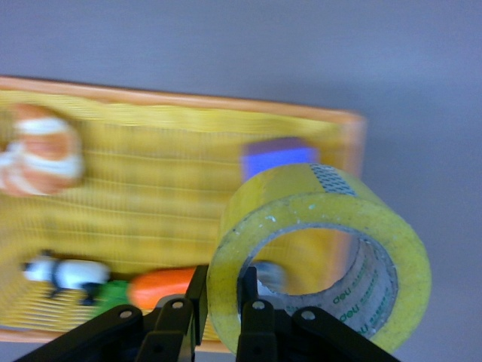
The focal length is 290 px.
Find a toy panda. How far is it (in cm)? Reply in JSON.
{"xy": [65, 274], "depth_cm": 33.3}
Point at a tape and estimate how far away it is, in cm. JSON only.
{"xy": [380, 297], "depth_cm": 15.3}
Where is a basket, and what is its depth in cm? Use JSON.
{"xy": [143, 213], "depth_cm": 34.5}
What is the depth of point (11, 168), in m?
0.280
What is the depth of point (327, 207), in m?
0.124
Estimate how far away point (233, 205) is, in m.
0.155
